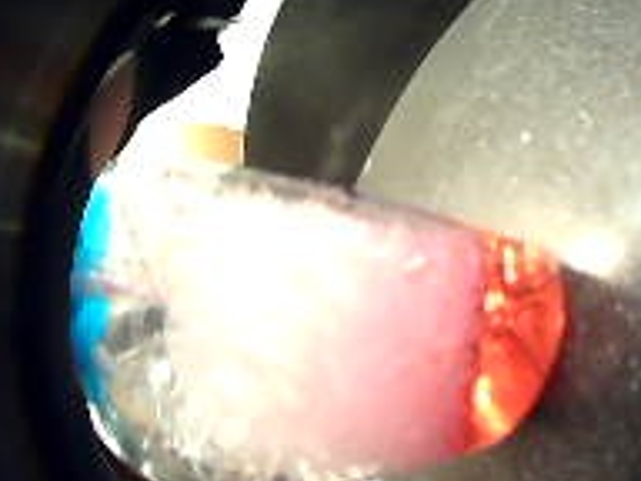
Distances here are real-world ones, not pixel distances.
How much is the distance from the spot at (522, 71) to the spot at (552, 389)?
138 mm
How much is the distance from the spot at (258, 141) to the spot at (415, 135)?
297 mm
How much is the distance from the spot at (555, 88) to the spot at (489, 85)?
57 mm
